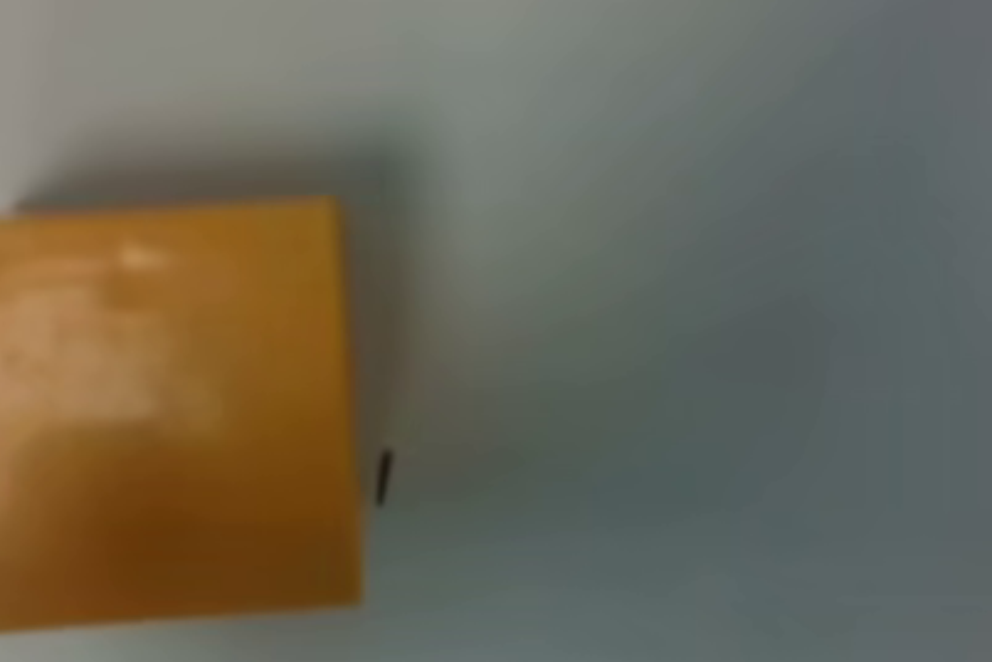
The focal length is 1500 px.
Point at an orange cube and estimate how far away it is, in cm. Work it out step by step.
Position in the image: (139, 408)
Endpoints: (121, 210), (151, 619)
Size in pixels = √((151 - 121)² + (619 - 210)²) = 410 px
Physical size ≈ 4.0 cm
Depth = focal length · physical size / size in pixels = 1500 · 4.0 / 410 = 14.6 cm
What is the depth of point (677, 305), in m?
0.185
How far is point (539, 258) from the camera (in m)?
0.184
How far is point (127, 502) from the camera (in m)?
0.147
